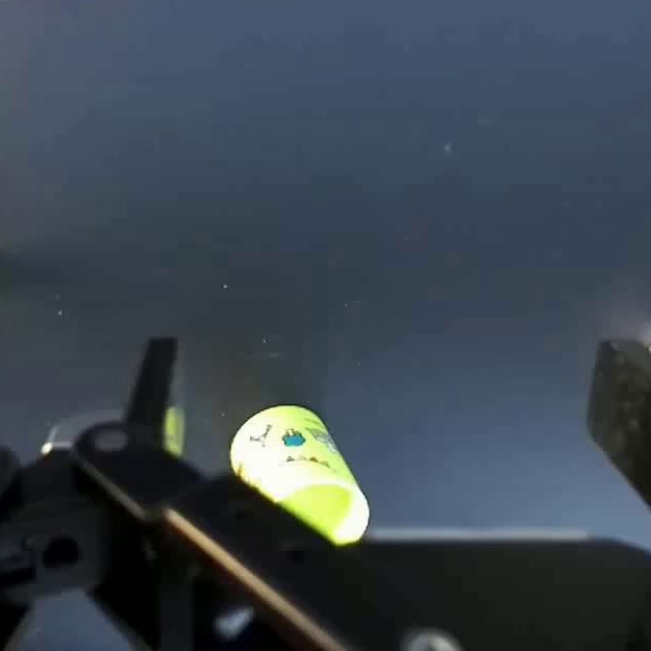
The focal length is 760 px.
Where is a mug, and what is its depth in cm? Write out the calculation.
Location: (293, 453)
Opposite edges: (243, 423), (369, 509)
Span in pixels = √((369 - 243)² + (509 - 423)²) = 153 px
Real span ≈ 11.8 cm
Distance = focal length × real span / span in pixels = 760 × 11.8 / 153 = 58.6 cm
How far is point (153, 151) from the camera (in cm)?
51.4
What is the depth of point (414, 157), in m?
0.56
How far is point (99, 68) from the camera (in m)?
0.48
